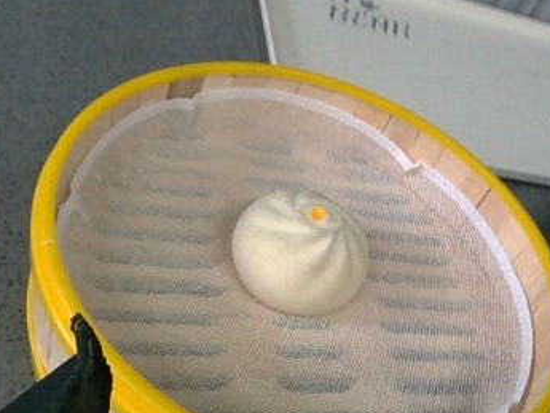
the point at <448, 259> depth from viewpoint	314 mm
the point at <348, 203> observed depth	323 mm
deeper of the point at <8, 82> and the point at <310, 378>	the point at <8, 82>
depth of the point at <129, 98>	277 mm
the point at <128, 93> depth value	276 mm
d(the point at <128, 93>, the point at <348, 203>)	119 mm
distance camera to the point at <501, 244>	307 mm
